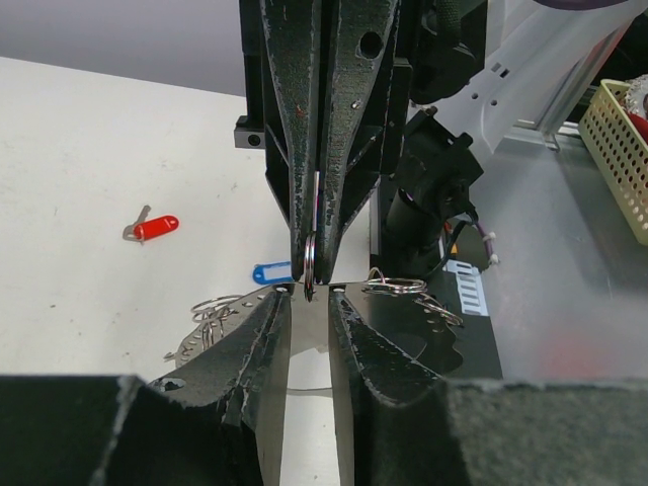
<question>Please give distance of pixel (589,73) from pixel (433,438). (Unit: inches)</question>
<answer>30.4 inches</answer>
<question>What distance is pixel (589,73) from the camera at (inches)?</question>
<answer>25.6 inches</answer>
<question>Estimate depth: pixel (433,438). (Unit: inches)</question>
<answer>1.3 inches</answer>
